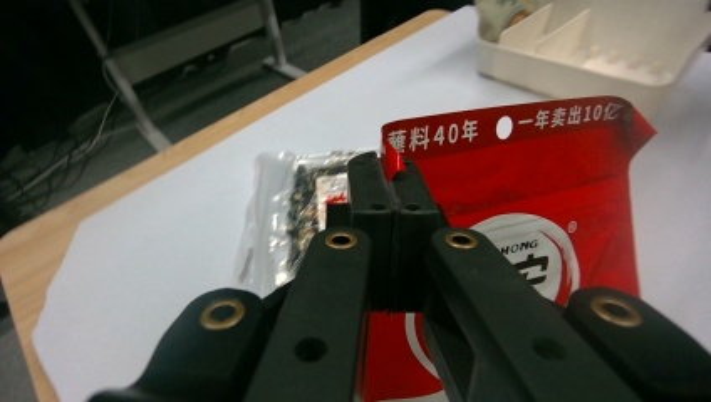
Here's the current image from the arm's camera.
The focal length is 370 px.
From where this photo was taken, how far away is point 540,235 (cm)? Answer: 17.1 centimeters
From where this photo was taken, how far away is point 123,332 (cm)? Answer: 28.5 centimeters
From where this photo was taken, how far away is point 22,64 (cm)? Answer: 150.9 centimeters
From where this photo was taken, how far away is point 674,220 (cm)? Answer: 31.3 centimeters
